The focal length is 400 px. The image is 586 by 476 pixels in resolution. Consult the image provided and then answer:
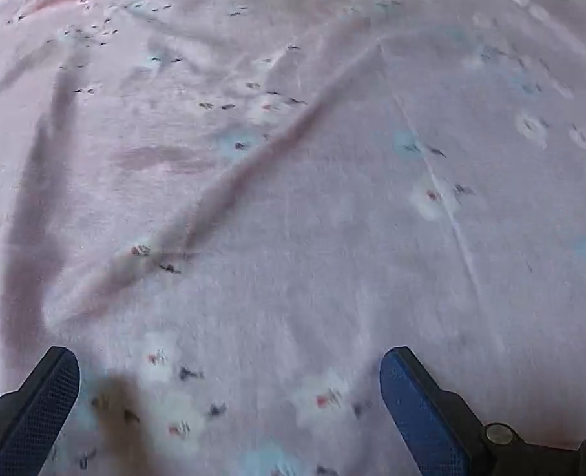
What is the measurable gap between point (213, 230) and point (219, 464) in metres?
0.087

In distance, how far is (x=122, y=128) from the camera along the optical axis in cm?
19.2

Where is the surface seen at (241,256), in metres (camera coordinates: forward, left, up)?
(0.147, 0.019, -0.007)

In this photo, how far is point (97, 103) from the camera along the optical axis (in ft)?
0.677

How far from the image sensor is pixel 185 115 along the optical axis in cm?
19.7

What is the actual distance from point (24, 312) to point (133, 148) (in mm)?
96

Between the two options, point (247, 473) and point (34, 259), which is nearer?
point (247, 473)

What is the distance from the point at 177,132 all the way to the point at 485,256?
154 mm

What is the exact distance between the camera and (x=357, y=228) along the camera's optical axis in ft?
0.510

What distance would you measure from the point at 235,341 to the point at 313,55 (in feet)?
0.593

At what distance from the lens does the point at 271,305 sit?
5.38 inches

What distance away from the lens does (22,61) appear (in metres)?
0.253

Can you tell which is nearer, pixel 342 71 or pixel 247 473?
pixel 247 473

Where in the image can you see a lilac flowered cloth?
[265,172]

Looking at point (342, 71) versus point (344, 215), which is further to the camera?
point (342, 71)

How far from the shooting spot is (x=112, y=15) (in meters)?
0.286

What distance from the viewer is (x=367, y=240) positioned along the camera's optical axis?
15.2cm

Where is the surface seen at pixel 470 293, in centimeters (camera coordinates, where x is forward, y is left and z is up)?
(13.9, -6.8, -2.0)
